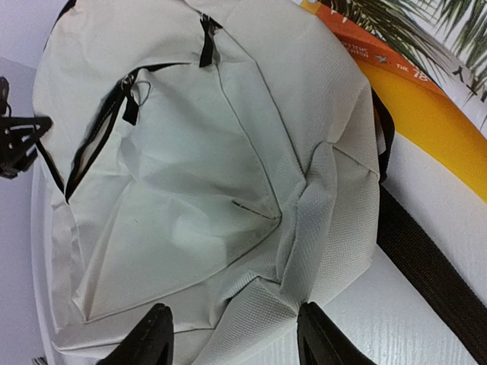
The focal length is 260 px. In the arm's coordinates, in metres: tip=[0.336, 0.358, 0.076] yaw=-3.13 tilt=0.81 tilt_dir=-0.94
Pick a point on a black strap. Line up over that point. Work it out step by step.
Black strap: at (403, 239)
Going straight down, the gripper lands at: (265, 301)
Gap right in the picture ≈ 0.063 m
Gap up in the picture ≈ 0.023 m
Picture right, in the arm's axes = (cos(yaw), sin(yaw)) = (cos(-3.13), sin(-3.13)) = (-1.000, -0.012)
Picture up, in the arm's axes = (-sin(yaw), cos(yaw)) = (0.012, -1.000)
Move = gap right × picture right + gap up × picture up = 0.063 × (-1.000, -0.012) + 0.023 × (0.012, -1.000) = (-0.063, -0.024) m
Target = tip + move = (0.336, 0.358) + (-0.063, -0.024) = (0.273, 0.334) m
Length of the move = √((-0.063)² + (-0.024)²) = 0.067 m
Lined up already (within 0.02 m)? 0.067 ≥ 0.02, so no
